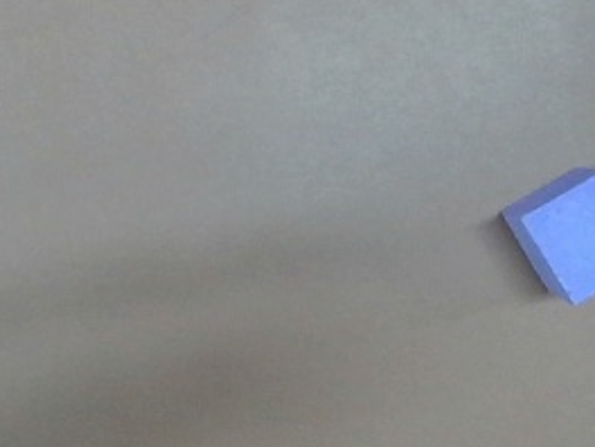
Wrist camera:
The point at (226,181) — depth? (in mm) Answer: 578
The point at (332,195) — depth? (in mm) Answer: 577
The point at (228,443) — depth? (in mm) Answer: 596
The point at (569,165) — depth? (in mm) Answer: 571
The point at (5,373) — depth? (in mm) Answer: 596
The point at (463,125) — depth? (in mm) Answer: 570
